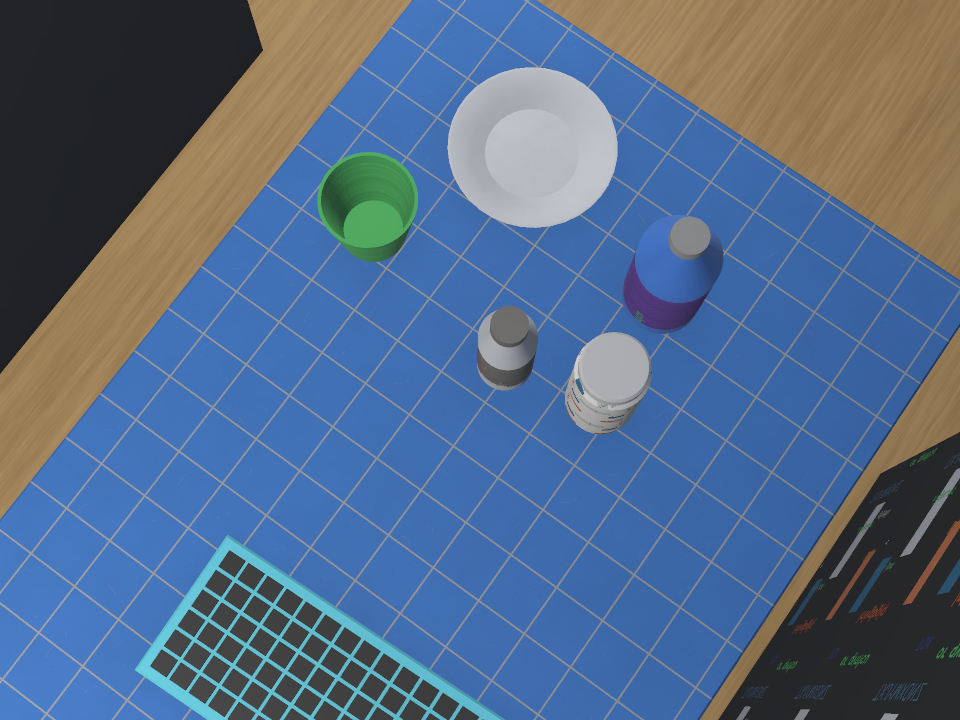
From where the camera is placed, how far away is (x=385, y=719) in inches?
45.91

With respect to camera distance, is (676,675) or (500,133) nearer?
(676,675)

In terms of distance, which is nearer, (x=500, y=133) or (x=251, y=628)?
(x=251, y=628)

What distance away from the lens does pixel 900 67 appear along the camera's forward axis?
2.044 metres

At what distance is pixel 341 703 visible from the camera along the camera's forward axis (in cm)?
116.9

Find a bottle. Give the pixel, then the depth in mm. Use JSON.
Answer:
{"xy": [506, 348], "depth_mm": 1134}

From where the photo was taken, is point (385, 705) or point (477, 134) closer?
point (385, 705)

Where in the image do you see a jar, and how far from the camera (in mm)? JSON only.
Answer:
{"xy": [608, 382], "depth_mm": 1111}

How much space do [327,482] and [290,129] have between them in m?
0.904

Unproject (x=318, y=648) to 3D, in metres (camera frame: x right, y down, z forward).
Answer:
(-0.130, 0.233, 1.178)

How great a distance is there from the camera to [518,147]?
50.75 inches

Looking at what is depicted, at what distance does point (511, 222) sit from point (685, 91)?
2.813ft

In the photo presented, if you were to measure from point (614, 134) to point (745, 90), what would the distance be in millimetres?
819

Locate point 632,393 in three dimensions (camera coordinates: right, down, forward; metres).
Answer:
(0.116, 0.025, 1.109)

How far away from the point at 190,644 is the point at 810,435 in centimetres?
54.4

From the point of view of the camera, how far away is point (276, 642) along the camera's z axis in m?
1.182

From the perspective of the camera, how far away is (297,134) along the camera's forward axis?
2012 mm

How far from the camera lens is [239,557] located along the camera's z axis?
1193 mm

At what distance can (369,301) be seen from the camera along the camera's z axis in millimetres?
1260
